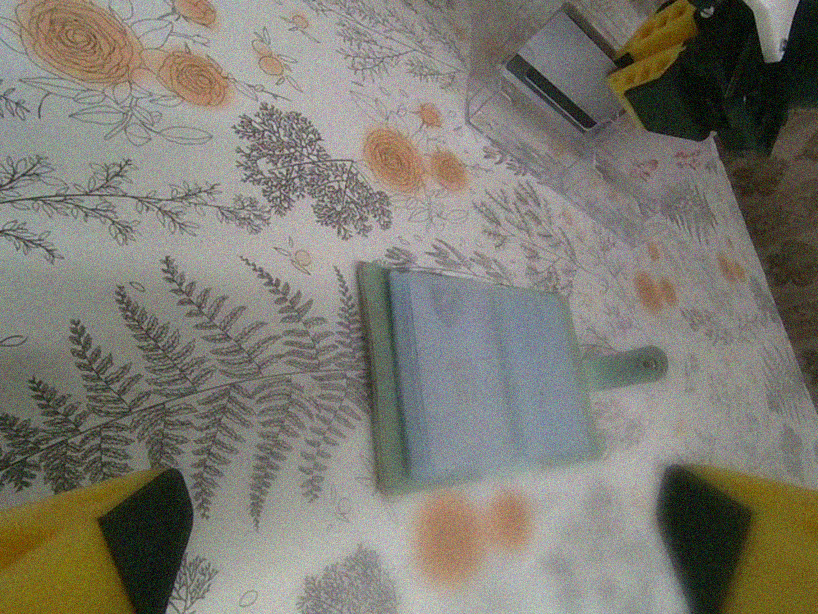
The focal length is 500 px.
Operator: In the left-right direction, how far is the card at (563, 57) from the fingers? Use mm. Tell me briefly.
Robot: From here, 96mm right.
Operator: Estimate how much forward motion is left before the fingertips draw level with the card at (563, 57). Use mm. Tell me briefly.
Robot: 297mm ahead.
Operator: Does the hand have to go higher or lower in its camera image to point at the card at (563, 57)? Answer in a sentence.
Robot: Nudge it up.
